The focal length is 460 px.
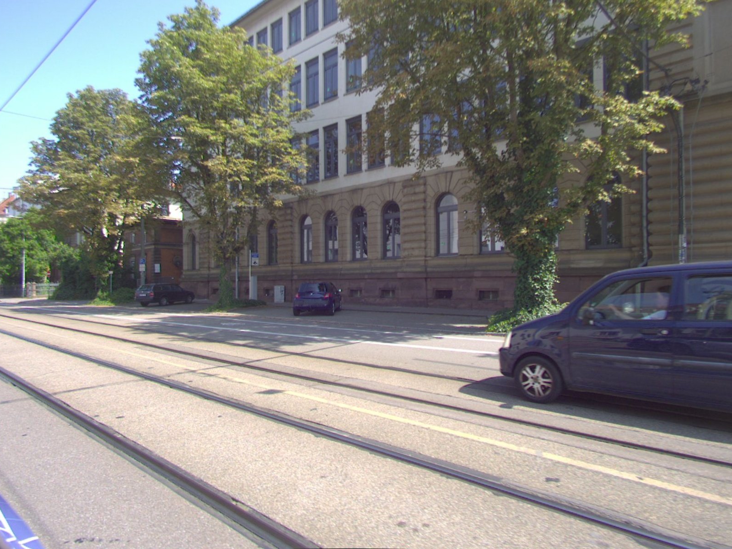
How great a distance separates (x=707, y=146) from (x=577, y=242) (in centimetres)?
488

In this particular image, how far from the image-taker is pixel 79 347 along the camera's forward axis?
9460 mm

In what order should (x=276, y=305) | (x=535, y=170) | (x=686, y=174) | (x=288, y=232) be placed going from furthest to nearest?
1. (x=288, y=232)
2. (x=276, y=305)
3. (x=686, y=174)
4. (x=535, y=170)

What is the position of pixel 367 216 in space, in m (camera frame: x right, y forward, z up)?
(0.06, 24.63, 3.05)

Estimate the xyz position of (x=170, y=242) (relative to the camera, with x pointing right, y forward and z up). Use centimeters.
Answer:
(-1930, 4458, 308)

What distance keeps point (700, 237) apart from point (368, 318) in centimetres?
1118

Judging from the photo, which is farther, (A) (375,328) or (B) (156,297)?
(B) (156,297)

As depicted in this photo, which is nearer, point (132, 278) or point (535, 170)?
point (535, 170)

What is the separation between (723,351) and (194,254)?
130 ft

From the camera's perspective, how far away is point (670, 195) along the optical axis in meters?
15.5

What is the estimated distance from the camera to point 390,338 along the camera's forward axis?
11.1 m

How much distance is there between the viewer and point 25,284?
4887 cm

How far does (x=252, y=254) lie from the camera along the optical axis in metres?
27.3

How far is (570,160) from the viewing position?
11.8 meters

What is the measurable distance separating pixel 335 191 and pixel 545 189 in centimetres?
1561

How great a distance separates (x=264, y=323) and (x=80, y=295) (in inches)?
1314

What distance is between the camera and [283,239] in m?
29.2

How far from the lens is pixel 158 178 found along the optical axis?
23.2 m

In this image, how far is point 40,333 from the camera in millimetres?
12368

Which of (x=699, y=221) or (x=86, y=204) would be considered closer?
(x=699, y=221)

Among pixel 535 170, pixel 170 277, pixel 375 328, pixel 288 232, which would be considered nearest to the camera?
pixel 535 170

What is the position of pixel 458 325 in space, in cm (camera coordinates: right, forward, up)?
(281, 1402, -153)

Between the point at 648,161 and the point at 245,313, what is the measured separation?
16859mm
